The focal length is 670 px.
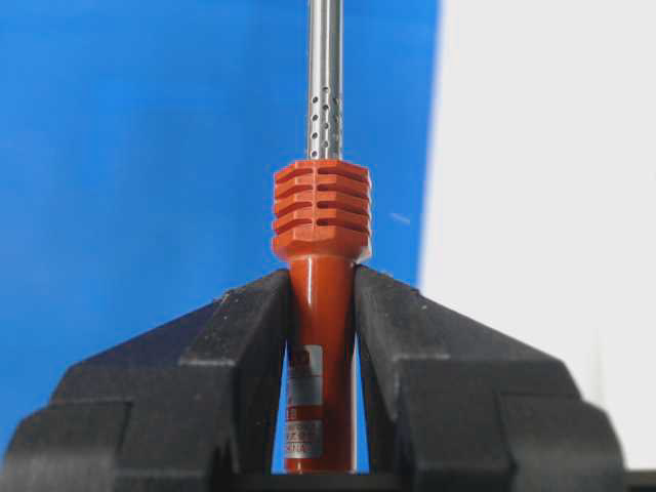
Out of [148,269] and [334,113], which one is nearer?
[334,113]

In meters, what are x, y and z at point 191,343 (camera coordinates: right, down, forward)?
(-0.018, 0.012, 0.091)

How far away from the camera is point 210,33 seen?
38.2 cm

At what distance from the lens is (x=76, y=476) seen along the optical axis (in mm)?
65

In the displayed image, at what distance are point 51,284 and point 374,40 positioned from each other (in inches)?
8.48

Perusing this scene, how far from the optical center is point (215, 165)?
353mm

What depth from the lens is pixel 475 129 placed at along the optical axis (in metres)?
0.34

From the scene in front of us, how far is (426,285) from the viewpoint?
0.32 m

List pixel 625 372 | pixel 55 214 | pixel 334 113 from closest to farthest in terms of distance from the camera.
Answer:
pixel 334 113, pixel 625 372, pixel 55 214

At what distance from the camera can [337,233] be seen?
150 mm

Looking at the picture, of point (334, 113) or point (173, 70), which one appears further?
point (173, 70)

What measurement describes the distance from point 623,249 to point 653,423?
0.261 ft

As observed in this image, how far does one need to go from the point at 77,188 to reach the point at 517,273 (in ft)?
0.76

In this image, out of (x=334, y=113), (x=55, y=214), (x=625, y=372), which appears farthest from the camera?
(x=55, y=214)

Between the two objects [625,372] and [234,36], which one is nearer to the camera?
[625,372]

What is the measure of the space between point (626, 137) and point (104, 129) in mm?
275

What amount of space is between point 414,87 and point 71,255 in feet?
0.66

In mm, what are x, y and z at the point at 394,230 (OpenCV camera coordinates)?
(35, -13, 328)

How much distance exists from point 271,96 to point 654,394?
23.8 centimetres

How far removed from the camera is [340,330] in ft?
0.49

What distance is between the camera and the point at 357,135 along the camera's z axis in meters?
0.35

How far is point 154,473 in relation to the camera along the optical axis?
2.58 inches

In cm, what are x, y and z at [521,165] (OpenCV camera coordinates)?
(9.8, -4.5, 33.2)
